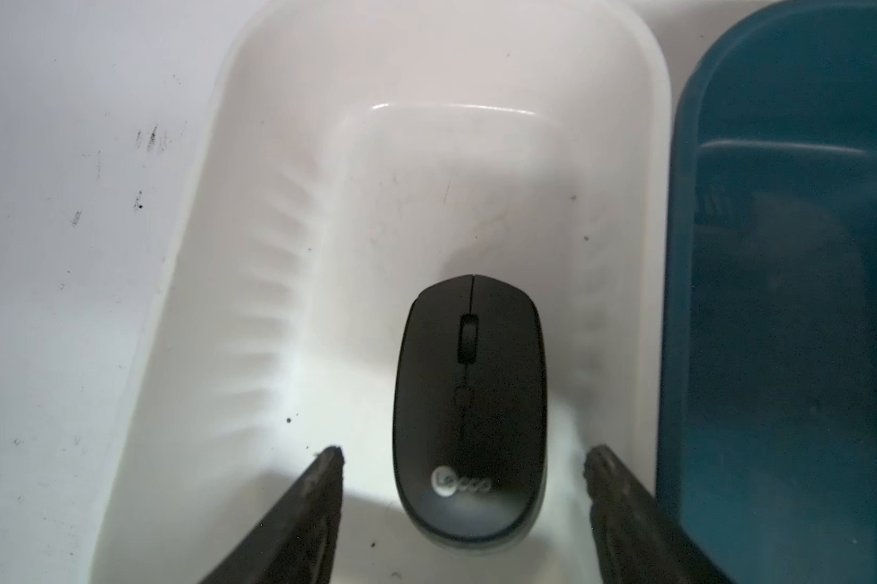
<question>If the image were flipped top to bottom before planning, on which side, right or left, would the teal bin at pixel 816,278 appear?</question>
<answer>Right</answer>
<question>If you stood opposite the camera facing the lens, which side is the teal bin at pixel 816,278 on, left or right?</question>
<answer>Left</answer>
